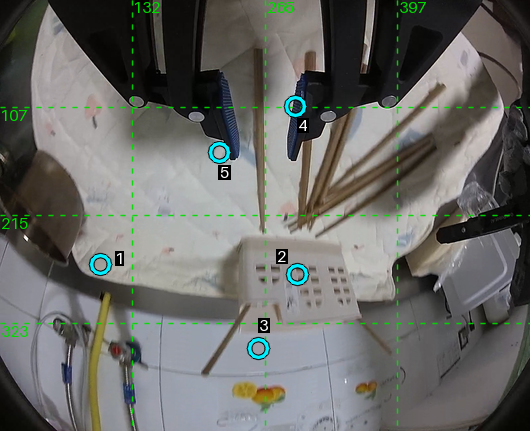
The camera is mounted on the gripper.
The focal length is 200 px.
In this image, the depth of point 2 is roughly 291 mm.
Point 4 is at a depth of 86 mm.
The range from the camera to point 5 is 201 mm.
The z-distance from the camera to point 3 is 320 mm.
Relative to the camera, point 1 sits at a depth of 293 mm.
